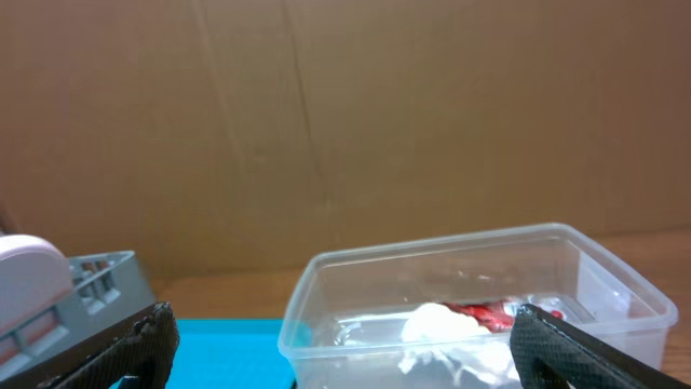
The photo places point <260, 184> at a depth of 64.8cm.
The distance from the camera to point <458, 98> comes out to 55.0cm.
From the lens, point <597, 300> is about 35.3cm away.
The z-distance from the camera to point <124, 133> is 66.2cm.
